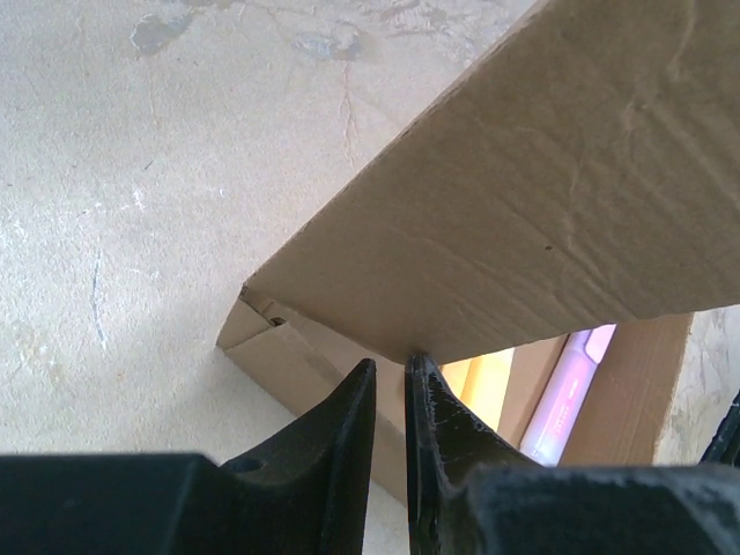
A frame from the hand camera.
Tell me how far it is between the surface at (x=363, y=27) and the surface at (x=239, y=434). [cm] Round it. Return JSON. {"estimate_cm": 23}
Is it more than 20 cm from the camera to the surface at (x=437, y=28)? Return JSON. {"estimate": true}
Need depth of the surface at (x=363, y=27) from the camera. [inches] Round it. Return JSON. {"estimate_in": 11}
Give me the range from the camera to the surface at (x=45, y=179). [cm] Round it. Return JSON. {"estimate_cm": 19}
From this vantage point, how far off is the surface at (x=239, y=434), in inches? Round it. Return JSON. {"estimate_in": 8}
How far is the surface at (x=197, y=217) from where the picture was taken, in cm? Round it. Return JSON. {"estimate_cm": 21}
